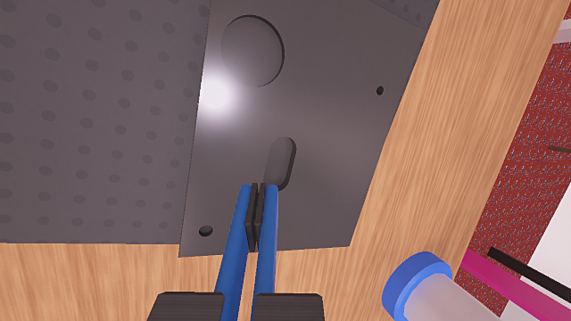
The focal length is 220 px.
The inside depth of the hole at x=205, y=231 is 0.004 metres.
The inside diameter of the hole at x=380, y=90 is 0.006 metres.
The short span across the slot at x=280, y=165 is 0.018 metres.
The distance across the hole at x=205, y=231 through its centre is 0.008 metres.
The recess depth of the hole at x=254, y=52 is 0.004 metres.
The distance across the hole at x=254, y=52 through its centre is 0.034 metres.
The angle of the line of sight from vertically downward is 28°.
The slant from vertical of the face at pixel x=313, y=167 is 90°.
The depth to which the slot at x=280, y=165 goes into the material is 0.007 metres.
